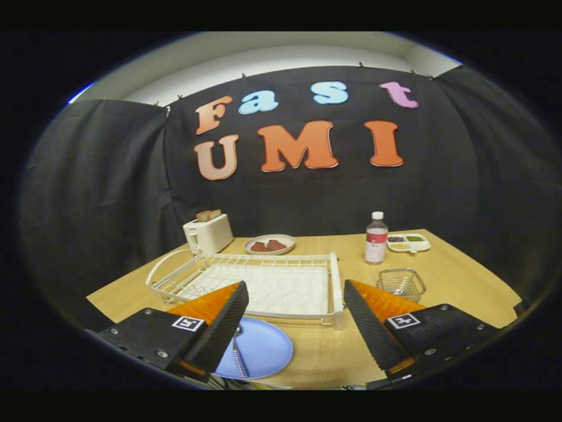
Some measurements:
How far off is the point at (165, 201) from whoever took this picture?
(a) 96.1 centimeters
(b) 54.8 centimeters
a
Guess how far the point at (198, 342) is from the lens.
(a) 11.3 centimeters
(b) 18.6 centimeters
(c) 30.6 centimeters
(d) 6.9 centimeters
d
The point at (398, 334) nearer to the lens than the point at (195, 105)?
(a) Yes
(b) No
a
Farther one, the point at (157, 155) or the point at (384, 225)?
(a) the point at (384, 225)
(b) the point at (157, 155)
b
